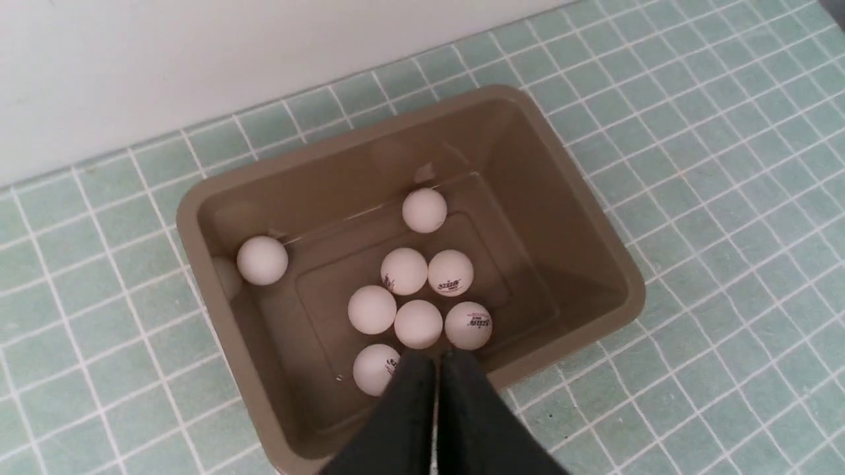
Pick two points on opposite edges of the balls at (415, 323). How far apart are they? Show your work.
Actual size ≈ 3.9 cm
Edge pixels: (394, 319), (441, 329)
Size in pixels = √((441 − 394)² + (329 − 319)²) = 48 px
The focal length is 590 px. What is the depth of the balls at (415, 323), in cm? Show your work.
Distance from the camera = focal length × actual size / size in pixels = 590 × 3.9 / 48 = 47.9 cm
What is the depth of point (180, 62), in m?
0.47
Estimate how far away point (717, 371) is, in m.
0.55
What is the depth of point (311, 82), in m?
0.58
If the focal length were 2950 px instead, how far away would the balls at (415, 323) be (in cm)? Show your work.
Distance from the camera = focal length × actual size / size in pixels = 2950 × 3.9 / 48 = 239.7 cm
